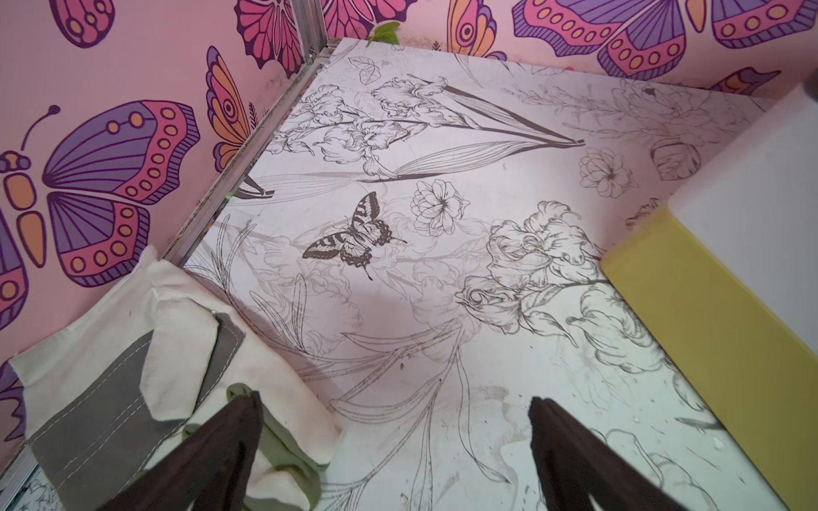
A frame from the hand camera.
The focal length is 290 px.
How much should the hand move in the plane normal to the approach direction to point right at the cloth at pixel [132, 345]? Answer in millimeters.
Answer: Shift 198 mm left and 69 mm down.
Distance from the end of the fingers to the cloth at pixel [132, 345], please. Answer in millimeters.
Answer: I estimate 232 mm.
